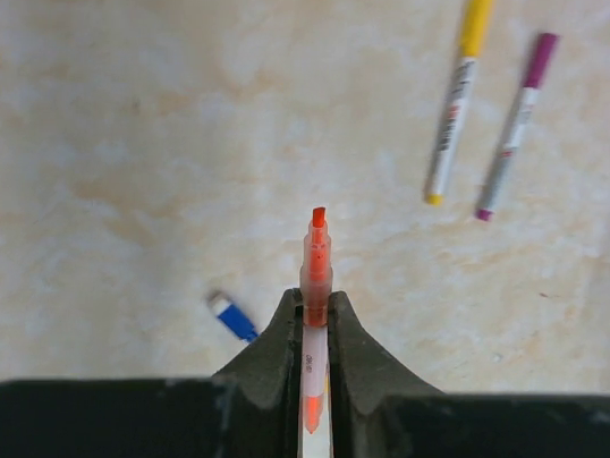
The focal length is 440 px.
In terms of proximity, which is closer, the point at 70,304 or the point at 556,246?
the point at 70,304

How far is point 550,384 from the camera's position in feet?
1.31

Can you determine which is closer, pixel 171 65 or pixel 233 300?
pixel 171 65

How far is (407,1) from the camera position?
27.8 centimetres

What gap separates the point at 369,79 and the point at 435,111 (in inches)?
2.15

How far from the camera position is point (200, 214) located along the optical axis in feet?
0.85

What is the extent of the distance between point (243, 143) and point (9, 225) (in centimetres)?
12.9

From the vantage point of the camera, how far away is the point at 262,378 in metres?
0.08

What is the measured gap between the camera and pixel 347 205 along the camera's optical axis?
29.1cm

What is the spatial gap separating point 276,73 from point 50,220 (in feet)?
0.48

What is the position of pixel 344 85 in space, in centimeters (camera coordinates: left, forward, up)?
(-2.4, 27.4, 8.8)

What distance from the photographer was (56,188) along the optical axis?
232mm

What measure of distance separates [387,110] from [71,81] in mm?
181

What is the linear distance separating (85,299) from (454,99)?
0.852 ft

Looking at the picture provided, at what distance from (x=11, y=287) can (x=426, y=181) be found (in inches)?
10.18

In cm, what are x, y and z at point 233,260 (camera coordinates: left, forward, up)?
(4.4, 27.2, -1.9)

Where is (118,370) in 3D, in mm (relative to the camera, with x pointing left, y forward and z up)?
(111, 261, -84)

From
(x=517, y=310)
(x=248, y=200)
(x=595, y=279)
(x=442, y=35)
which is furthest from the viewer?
(x=595, y=279)

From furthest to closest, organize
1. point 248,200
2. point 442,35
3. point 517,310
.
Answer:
point 517,310, point 442,35, point 248,200

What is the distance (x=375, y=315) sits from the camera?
316 mm

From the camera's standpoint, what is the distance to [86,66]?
22.6 centimetres

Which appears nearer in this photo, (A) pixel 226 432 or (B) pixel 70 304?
(A) pixel 226 432

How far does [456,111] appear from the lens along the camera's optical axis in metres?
0.29
